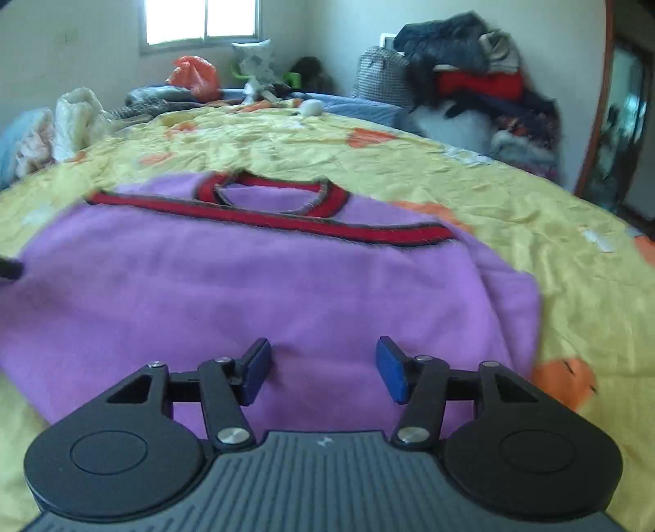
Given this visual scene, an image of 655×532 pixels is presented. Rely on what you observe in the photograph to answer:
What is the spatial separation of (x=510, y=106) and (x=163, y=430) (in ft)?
6.405

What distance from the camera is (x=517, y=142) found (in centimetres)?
138.3

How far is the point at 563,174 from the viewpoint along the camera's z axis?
154.7 centimetres

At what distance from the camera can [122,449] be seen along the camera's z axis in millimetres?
45

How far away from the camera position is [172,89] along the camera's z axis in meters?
1.038

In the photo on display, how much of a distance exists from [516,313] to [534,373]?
1.75 inches

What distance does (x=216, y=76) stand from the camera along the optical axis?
1.301 m

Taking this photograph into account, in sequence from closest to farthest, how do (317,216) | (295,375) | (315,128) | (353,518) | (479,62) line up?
(353,518) < (295,375) < (317,216) < (315,128) < (479,62)

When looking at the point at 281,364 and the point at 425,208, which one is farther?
the point at 425,208

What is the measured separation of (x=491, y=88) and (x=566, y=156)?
0.759 m

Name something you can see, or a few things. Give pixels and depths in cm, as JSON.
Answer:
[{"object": "yellow bedsheet", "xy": [491, 197], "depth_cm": 36.0}]

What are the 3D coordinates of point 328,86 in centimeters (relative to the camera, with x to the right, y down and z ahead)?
(3.8, -173.9, 245.8)

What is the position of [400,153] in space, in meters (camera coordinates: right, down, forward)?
(0.129, -0.206, 0.480)

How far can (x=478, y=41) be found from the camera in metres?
1.189

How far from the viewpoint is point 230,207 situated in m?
0.279

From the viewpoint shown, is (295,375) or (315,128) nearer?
(295,375)

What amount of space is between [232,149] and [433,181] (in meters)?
0.321

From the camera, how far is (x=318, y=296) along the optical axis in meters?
0.190
